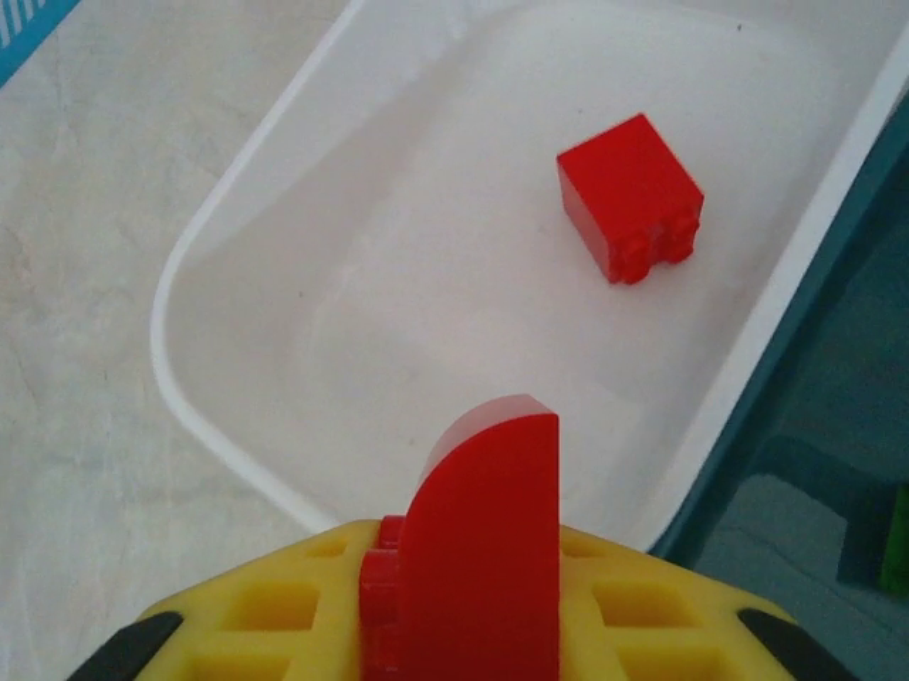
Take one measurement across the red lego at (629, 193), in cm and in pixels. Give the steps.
Physical span ≈ 4.7 cm
Edge pixels: (600, 135), (663, 260)
Apparent span = √((663 − 600)² + (260 − 135)²) = 140 px
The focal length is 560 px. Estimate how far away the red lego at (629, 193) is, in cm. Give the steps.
Depth = focal length × physical span ÷ apparent span = 560 × 4.7 ÷ 140 = 18.8 cm
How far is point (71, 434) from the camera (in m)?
0.247
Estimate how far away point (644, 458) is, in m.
0.180
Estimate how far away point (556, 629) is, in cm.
6.2
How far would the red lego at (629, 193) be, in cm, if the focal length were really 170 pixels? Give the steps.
Depth = focal length × physical span ÷ apparent span = 170 × 4.7 ÷ 140 = 5.7 cm
